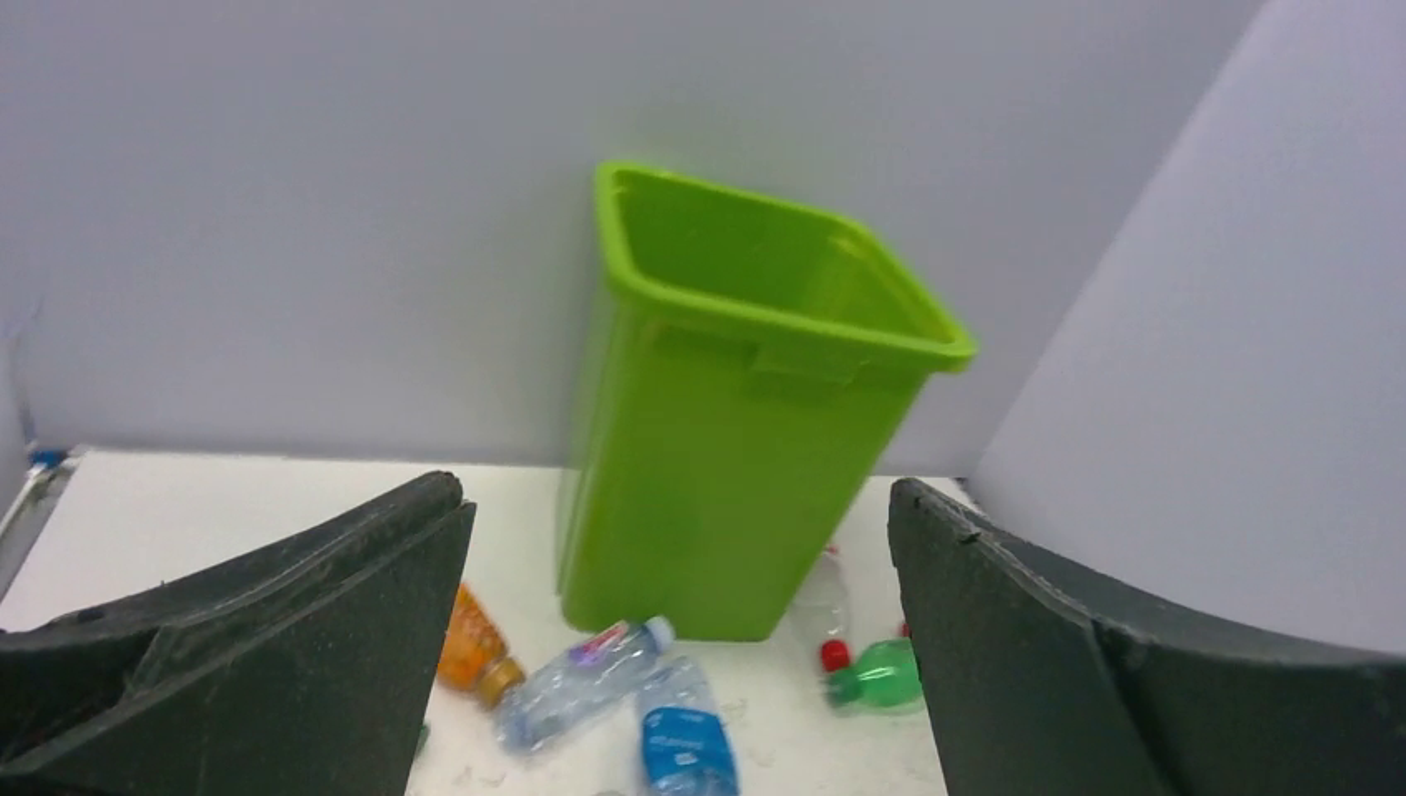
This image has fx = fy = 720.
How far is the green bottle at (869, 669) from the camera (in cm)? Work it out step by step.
Actual size ≈ 5.5 cm
Opposite edges: (865, 650), (878, 706)
Size in the image = √((878 − 865)² + (706 − 650)²) = 57 px
Depth = focal length × actual size ÷ size in the image = 720 × 5.5 ÷ 57 = 69.5 cm
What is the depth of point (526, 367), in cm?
80.3
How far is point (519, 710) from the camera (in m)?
0.582
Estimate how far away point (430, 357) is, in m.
0.761
